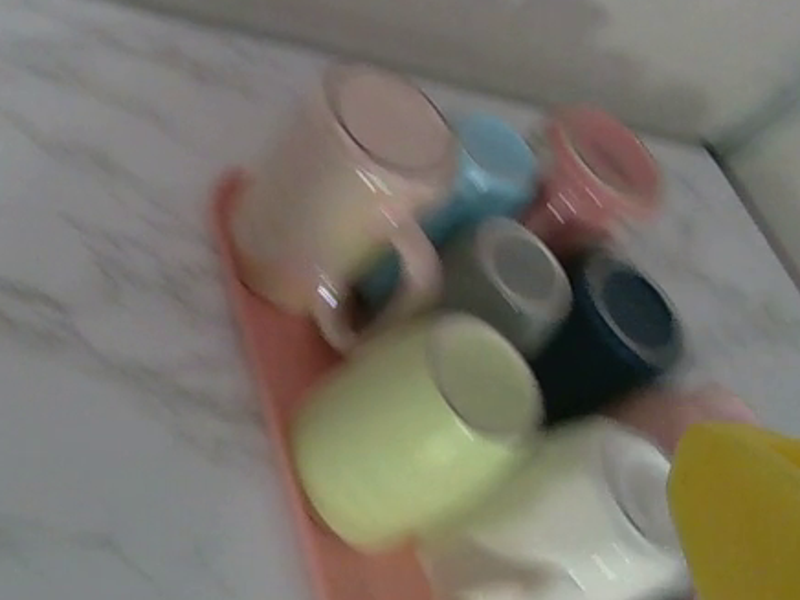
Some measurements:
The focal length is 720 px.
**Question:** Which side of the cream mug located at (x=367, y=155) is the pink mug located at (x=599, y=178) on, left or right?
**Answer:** Right

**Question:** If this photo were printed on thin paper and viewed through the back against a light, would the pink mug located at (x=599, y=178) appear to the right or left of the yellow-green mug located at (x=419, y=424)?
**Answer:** Left

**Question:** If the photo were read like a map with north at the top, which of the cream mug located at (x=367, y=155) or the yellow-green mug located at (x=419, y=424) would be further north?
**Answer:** The cream mug

